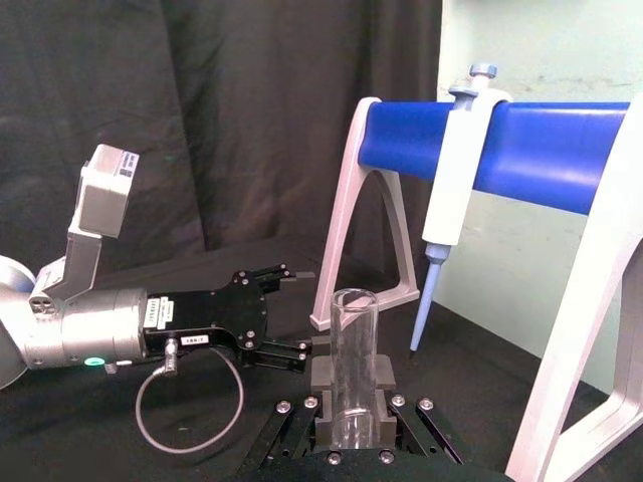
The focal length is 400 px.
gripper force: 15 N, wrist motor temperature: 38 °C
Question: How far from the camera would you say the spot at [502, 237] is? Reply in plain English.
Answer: The depth is 79.3 cm.

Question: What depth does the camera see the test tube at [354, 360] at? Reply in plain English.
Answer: Estimated at 13.6 cm.

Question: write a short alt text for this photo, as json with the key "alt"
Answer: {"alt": "a gripper holding a clear test tube, with another robot arm on the left and a pipette hanging on a blue and white stand"}

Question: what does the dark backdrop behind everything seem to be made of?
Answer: it looks like it's made of dark fabric.

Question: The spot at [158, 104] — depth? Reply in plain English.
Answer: Approximately 63.8 cm.

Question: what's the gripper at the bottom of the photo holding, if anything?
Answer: a clear test tube

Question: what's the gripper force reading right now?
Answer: 15 N

